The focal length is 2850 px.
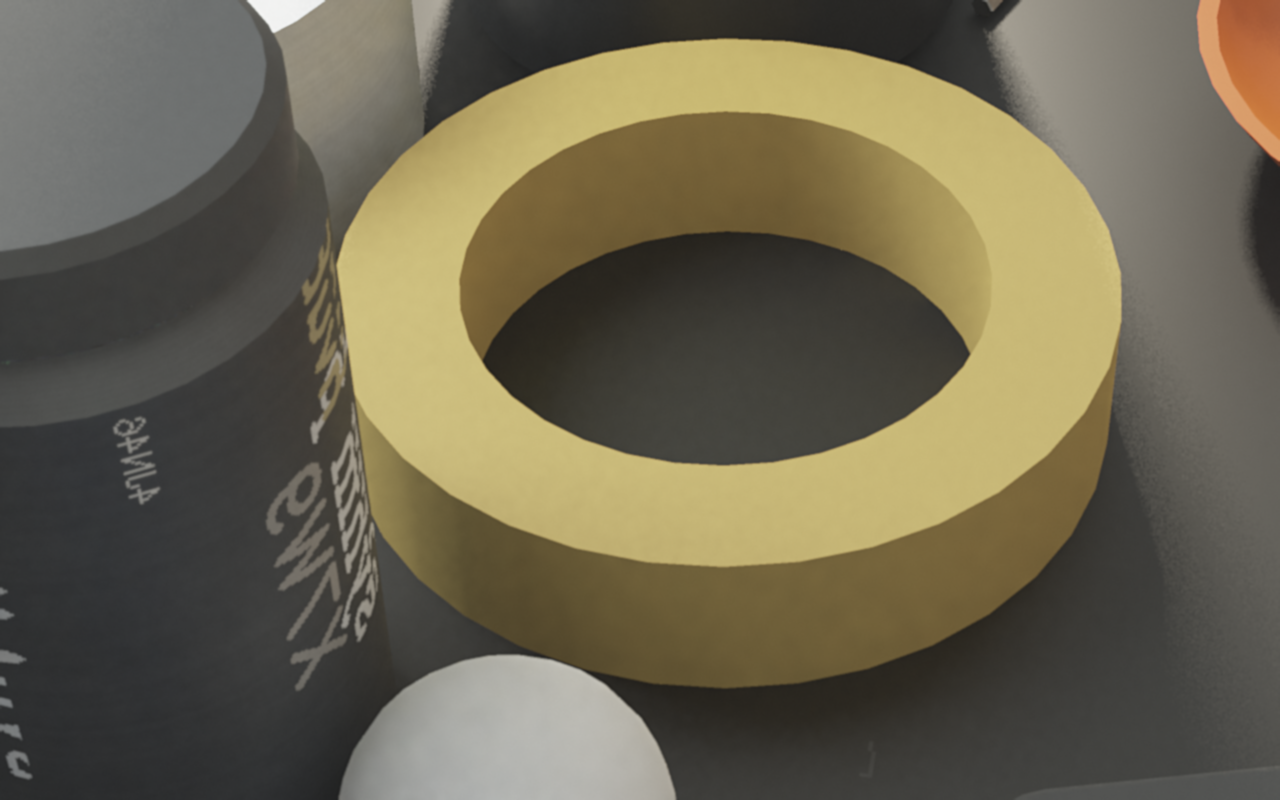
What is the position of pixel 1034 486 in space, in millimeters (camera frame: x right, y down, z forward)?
(53, 12, 380)

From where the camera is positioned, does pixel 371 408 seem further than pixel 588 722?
Yes

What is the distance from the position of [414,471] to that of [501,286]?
0.057 m

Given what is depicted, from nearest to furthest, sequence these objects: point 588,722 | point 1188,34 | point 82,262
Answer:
point 82,262 < point 588,722 < point 1188,34

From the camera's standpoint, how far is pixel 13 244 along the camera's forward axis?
284 mm

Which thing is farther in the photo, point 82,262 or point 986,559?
point 986,559

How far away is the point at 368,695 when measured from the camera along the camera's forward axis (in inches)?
14.05

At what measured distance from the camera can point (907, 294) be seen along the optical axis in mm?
438

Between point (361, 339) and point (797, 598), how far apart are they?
7.4 centimetres

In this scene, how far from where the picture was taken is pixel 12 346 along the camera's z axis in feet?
0.949

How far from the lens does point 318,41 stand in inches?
16.50

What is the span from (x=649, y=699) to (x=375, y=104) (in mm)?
112

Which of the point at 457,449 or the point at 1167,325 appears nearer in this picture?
the point at 457,449

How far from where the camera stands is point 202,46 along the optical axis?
1.006 ft

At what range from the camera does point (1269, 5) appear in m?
0.468

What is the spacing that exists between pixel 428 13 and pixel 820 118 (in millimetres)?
93

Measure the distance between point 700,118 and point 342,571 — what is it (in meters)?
0.123

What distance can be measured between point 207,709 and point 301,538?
2.4 cm

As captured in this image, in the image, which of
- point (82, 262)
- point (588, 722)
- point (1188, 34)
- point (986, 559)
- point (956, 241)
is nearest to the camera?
point (82, 262)

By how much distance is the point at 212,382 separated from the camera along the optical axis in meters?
0.300

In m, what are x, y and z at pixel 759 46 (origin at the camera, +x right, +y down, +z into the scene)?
(0.019, -0.055, 0.445)

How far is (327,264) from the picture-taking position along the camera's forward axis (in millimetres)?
316

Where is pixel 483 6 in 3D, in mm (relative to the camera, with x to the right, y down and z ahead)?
(-27, -67, 486)
